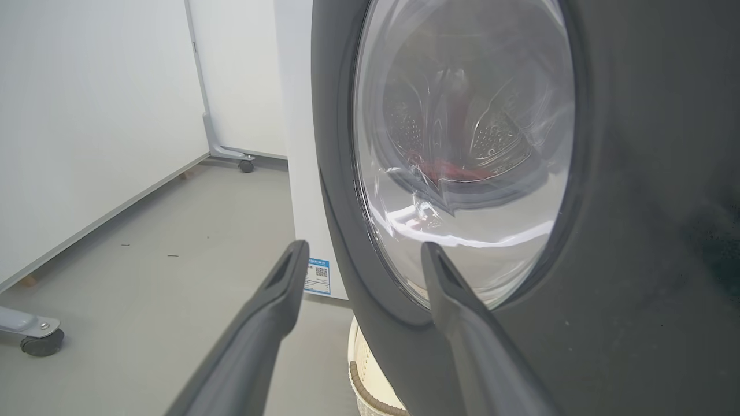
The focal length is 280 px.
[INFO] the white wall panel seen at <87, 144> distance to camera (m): 0.673
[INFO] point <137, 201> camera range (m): 0.912
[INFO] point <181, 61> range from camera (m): 0.870
